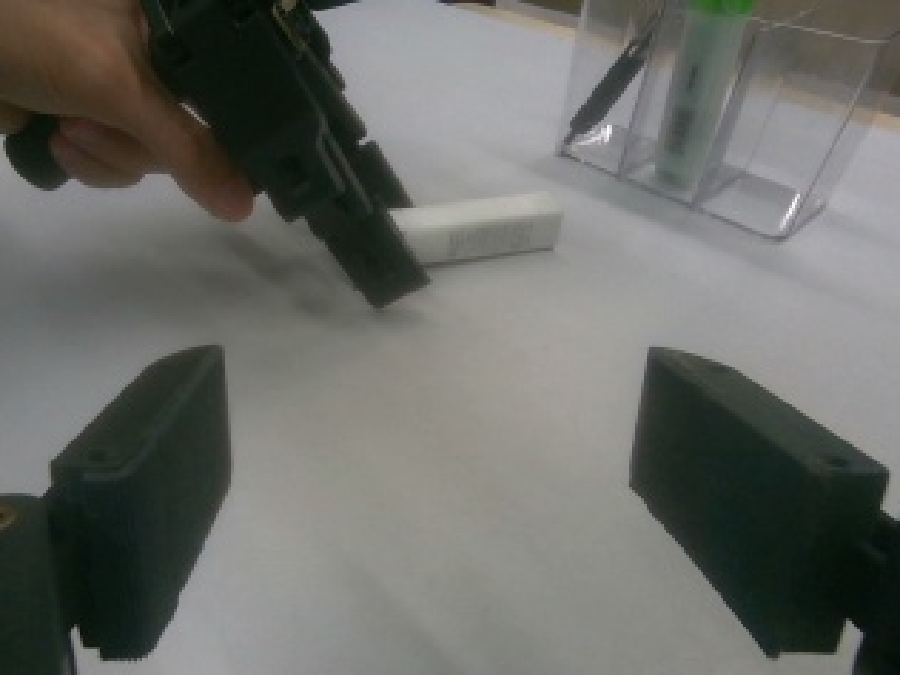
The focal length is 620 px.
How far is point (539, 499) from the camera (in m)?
0.179
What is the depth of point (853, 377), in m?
0.216
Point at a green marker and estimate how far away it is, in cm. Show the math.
Position in the image: (704, 106)
Endpoints: (670, 85), (726, 97)
Size in pixels = sqrt((726 - 670)**2 + (97 - 85)**2) = 57 px
True size ~ 2.4 cm
Depth = focal length * true size / size in pixels = 620 * 2.4 / 57 = 26.1 cm
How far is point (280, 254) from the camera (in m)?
0.274
